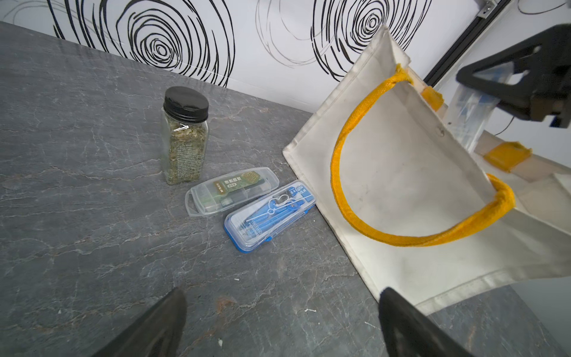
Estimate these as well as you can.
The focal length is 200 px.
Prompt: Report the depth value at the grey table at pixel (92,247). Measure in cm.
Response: Approximately 18.3 cm.

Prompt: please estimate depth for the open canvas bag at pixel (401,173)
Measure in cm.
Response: Approximately 28.1 cm.

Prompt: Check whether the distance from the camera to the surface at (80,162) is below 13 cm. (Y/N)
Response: N.

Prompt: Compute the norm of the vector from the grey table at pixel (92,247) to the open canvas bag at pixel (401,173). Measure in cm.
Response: Approximately 36.2 cm.

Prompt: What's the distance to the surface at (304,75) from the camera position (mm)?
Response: Approximately 554 mm.

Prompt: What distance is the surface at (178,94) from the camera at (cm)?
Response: Approximately 20.2 cm.

